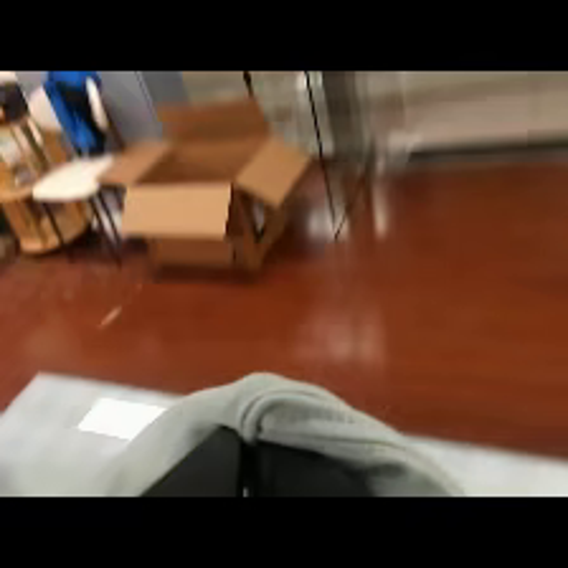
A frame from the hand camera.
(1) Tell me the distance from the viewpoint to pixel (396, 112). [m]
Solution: about 3.00 m
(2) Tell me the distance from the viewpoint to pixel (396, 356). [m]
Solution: about 1.92 m
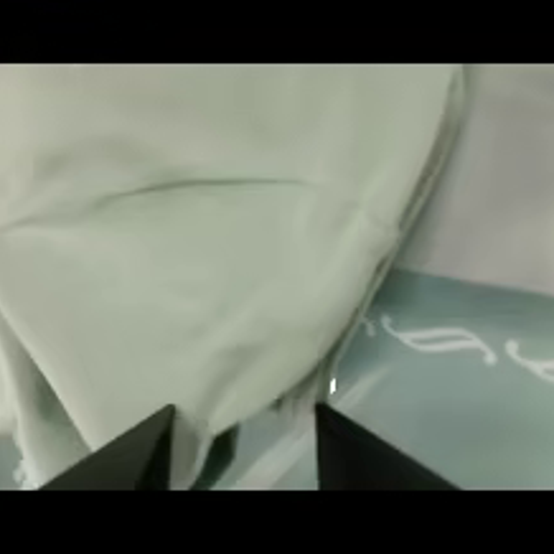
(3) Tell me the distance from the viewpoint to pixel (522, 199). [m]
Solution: about 0.14 m
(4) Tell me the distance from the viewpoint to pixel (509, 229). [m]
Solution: about 0.15 m
